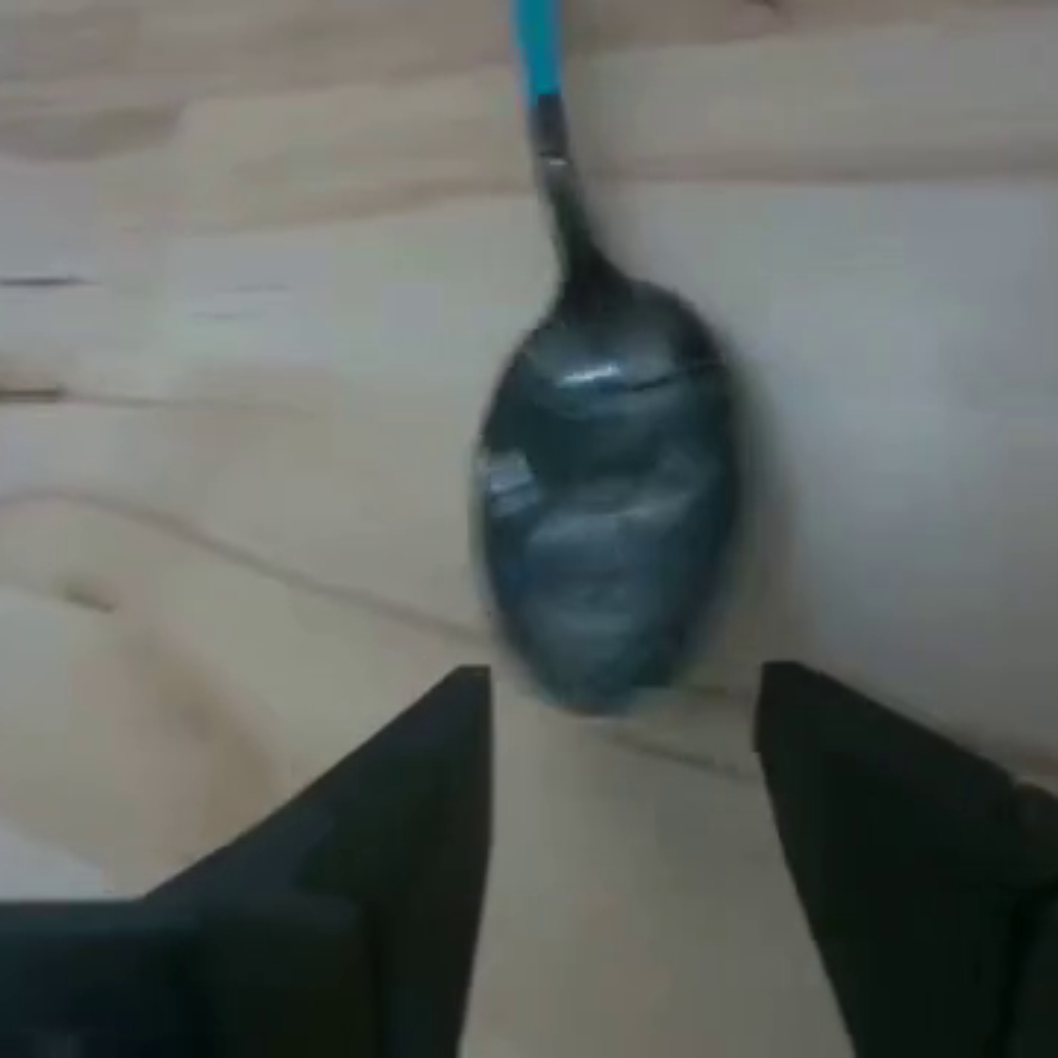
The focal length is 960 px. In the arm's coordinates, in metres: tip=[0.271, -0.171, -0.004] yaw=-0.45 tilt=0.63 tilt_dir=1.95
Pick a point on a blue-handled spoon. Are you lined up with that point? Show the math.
Blue-handled spoon: pixel (601, 530)
Spot straight below the gripper: (633, 698)
Gap right in the picture ≈ -0.001 m
Gap up in the picture ≈ 0.018 m
Picture right, in the arm's axes = (cos(yaw), sin(yaw)) = (cos(-0.45), sin(-0.45)) = (0.900, -0.435)
Picture up, in the arm's axes = (-sin(yaw), cos(yaw)) = (0.435, 0.900)
Move = gap right · picture right + gap up · picture up = -0.001 · (0.900, -0.435) + 0.018 · (0.435, 0.900) = (0.007, 0.017) m
Goal = tip + move = (0.271, -0.171) + (0.007, 0.017) = (0.278, -0.154) m
Length of the move = √(0.007² + 0.017²) = 0.018 m
Lined up (within 0.02 m)? 0.018 < 0.02, so yes
